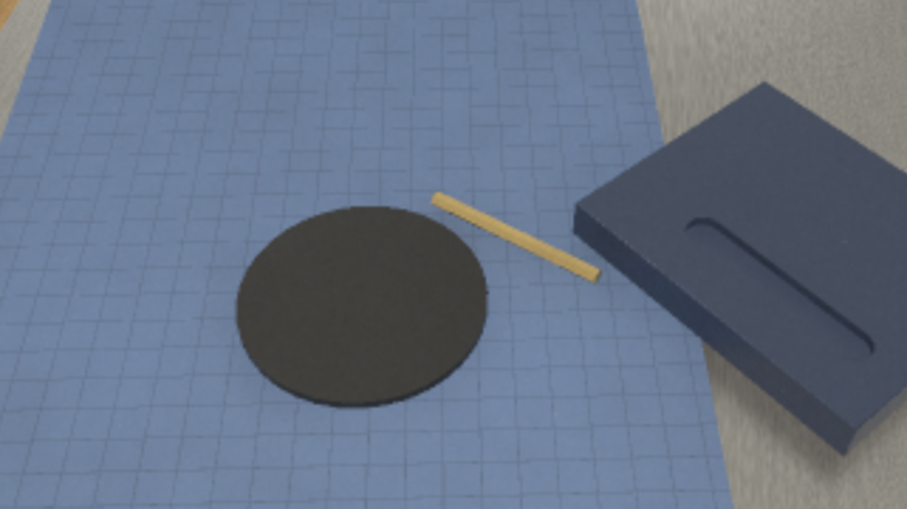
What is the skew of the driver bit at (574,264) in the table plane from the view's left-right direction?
34°.
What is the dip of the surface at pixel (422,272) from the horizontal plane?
0°.
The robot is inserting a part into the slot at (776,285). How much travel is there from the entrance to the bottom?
0.004 metres.
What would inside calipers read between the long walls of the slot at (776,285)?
0.016 metres.
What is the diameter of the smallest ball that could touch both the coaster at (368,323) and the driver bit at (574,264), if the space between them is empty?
0.008 metres.
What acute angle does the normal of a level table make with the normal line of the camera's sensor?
41°.
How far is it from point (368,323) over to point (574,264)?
0.085 metres.
